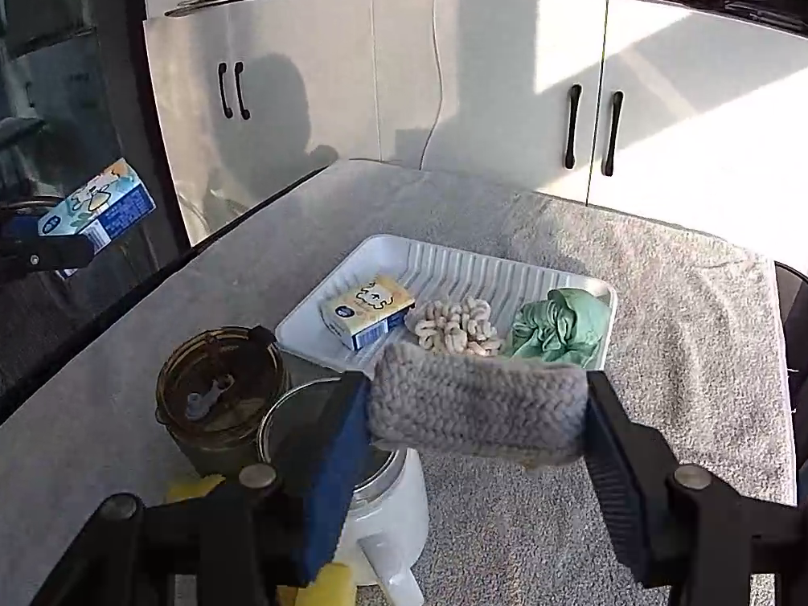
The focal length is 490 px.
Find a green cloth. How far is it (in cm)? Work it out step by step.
Pixel: (561, 329)
Opposite edges: (514, 318), (605, 332)
Apparent size = √((605 - 514)² + (332 - 318)²) = 92 px
True size ≈ 7.6 cm
Distance = focal length · true size / apparent size = 490 · 7.6 / 92 = 40.5 cm
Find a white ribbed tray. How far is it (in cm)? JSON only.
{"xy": [432, 270], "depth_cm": 53.0}
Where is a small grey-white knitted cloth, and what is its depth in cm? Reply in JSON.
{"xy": [521, 411], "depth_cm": 10.1}
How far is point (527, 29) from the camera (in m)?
0.66
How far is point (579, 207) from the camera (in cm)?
67.1
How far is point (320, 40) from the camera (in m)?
0.80
